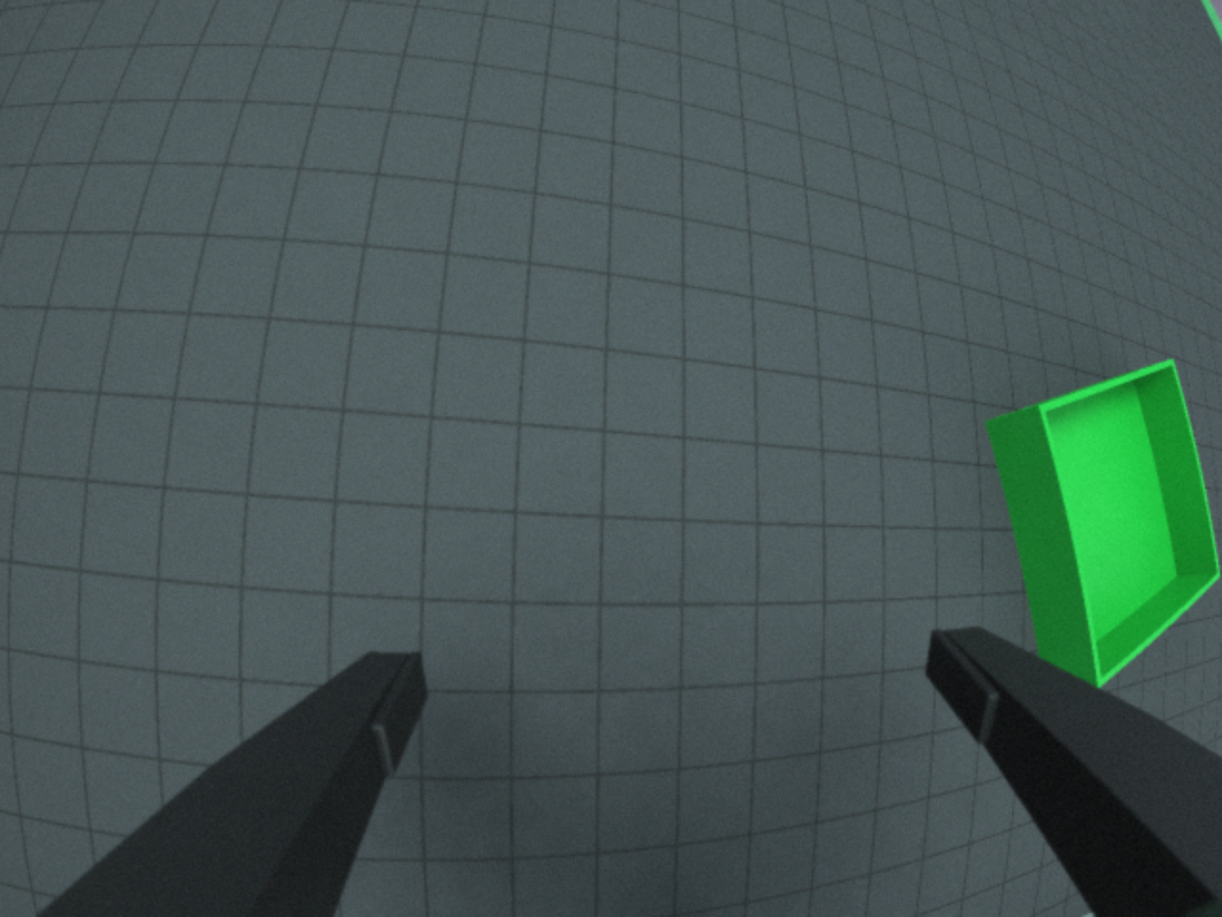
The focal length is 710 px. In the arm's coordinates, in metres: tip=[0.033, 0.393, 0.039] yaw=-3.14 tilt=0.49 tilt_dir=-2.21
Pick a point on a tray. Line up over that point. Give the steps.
Tray: pixel (1114, 512)
Spot straight below the gripper: (596, 642)
Error right in the picture ≈ 0.219 m
Error up in the picture ≈ 0.029 m
Picture right, in the arm's axes = (cos(yaw), sin(yaw)) = (cos(-3.14), sin(-3.14)) = (-1.000, -0.002)
Picture up, in the arm's axes = (-sin(yaw), cos(yaw)) = (0.002, -1.000)
Move = error right · picture right + error up · picture up = 0.219 · (-1.000, -0.002) + 0.029 · (0.002, -1.000) = (-0.219, -0.029) m
Target = tip + move = (0.033, 0.393) + (-0.219, -0.029) = (-0.186, 0.364) m
Length of the move = √((-0.219)² + (-0.029)²) = 0.221 m
Lined up before the move (within 0.02 m)? 0.221 ≥ 0.02, so no
